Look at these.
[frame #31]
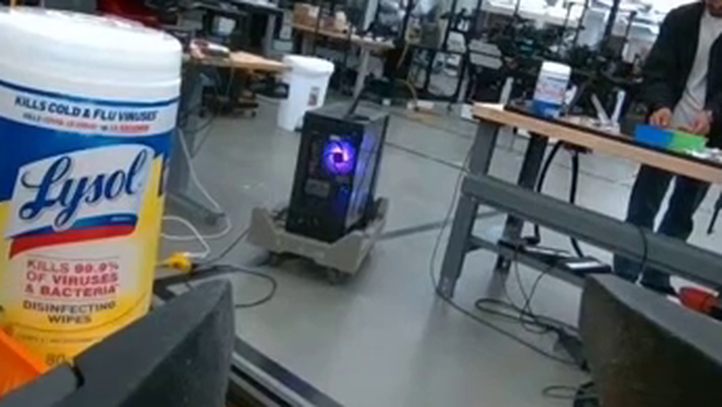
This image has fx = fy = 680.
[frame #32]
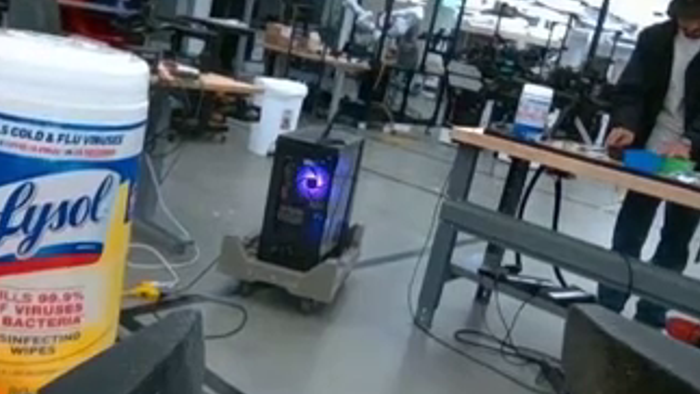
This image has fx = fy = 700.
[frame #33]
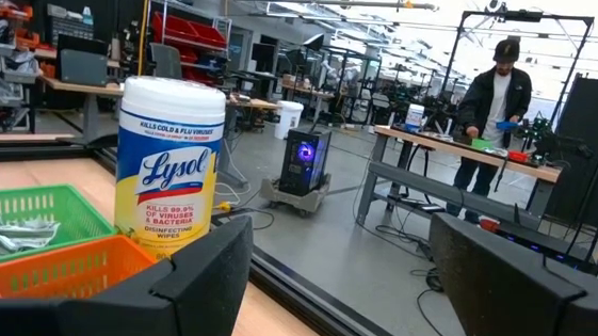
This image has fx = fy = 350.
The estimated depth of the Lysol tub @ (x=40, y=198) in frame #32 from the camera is 0.3 meters.
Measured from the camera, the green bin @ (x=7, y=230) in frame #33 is 0.4 meters away.
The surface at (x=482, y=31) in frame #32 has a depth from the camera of 5.0 meters.
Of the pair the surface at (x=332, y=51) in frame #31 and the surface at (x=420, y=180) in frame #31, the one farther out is the surface at (x=332, y=51) in frame #31.
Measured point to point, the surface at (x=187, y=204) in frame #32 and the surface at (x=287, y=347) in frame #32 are 1.4 meters apart.
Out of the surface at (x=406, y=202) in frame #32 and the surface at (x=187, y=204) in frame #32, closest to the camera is the surface at (x=187, y=204) in frame #32.
